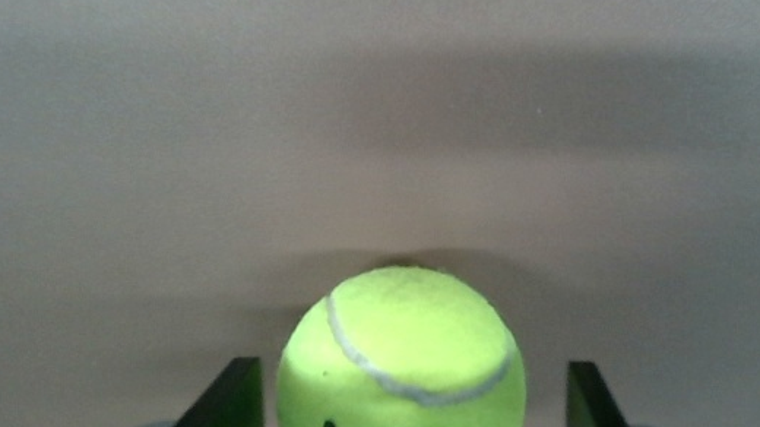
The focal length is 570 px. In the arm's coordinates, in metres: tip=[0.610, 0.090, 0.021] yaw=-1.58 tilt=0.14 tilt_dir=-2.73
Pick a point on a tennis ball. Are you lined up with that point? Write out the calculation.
Tennis ball: pixel (402, 370)
Spot straight below the gripper: (419, 377)
Gap right in the picture ≈ -0.004 m
Gap up in the picture ≈ 0.023 m
Picture right, in the arm's axes = (cos(yaw), sin(yaw)) = (cos(-1.58), sin(-1.58)) = (-0.009, -1.000)
Picture up, in the arm's axes = (-sin(yaw), cos(yaw)) = (1.000, -0.009)
Move = gap right × picture right + gap up × picture up = -0.004 × (-0.009, -1.000) + 0.023 × (1.000, -0.009) = (0.023, 0.004) m
New position = tip + move = (0.610, 0.090) + (0.023, 0.004) = (0.633, 0.094) m
Length of the move = √(0.023² + 0.004²) = 0.023 m
Lined up (within 0.02 m)? 0.023 ≥ 0.02, so no
